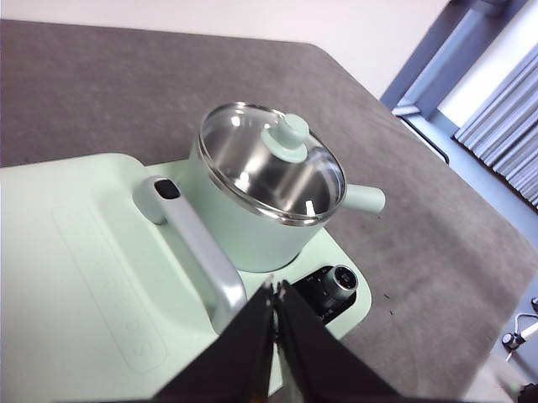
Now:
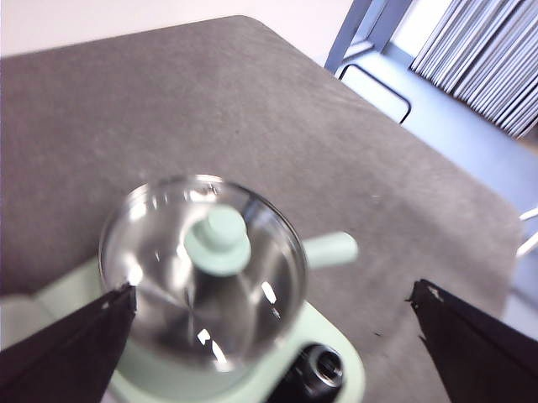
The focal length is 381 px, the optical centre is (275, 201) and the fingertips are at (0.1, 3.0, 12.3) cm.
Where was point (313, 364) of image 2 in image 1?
[332, 273]
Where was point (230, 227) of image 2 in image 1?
[299, 128]
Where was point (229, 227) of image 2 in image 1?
[299, 127]
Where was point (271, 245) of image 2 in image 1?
[319, 169]
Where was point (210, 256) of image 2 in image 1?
[279, 145]
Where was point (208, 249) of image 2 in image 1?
[278, 142]
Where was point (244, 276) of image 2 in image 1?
[295, 179]
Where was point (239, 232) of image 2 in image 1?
[304, 134]
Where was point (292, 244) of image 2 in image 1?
[336, 174]
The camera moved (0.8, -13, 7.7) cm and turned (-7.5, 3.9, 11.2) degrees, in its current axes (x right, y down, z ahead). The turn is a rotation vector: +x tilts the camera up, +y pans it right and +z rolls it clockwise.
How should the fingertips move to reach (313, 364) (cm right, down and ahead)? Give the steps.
In image 1: (332, 273)
Lens distortion: small
With the camera's turn undone = (332, 273) rotated by (7.5, -3.9, -11.2) degrees = (313, 213)
Disparity in y = 213 - 364 = -151 px
Pixels from centre = 213 - 201 = 12 px
Depth = (focal length * move down - pixels from centre * move ahead) / disparity = (381 * (-13) - 12 * 7.7) / (-151) = (-4953 - 92.4) / (-151) = -5045.4 / (-151) = 33.4 cm
Right of the camera = (x - centre x) * depth / focal length = (313 - 275) * 33.4 / 381 = 3.3 cm
Down from the camera = (y - centre y) * depth / focal length = (364 - 201) * 33.4 / 381 = 14.3 cm
Offset = (right, down, depth) - fingertips = (3.3, 14.3, 33.4) - (0.1, 3.0, 12.3) = (3.2, 11.3, 21.1) cm
Between the fingers? no
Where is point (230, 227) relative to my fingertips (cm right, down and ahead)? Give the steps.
In image 1: (299, 128)
Lens distortion: small
With the camera's turn undone = (299, 128) rotated by (7.5, -3.9, -11.2) degrees = (253, 74)
Disparity in y = 74 - 227 = -153 px
Pixels from centre = 74 - 201 = -127 px
Depth = (focal length * move down - pixels from centre * move ahead) / disparity = (381 * (-13) - (-127) * 7.7) / (-153) = (-4953 - (-977.9)) / (-153) = -3975.1 / (-153) = 26.0 cm
Right of the camera = (x - centre x) * depth / focal length = (230 - 275) * 26.0 / 381 = -3.1 cm
Down from the camera = (y - centre y) * depth / focal length = (227 - 201) * 26.0 / 381 = 1.8 cm
Offset = (right, down, depth) - fingertips = (-3.1, 1.8, 26.0) - (0.1, 3.0, 12.3) = (-3.2, -1.2, 13.7) cm
Between the fingers? no
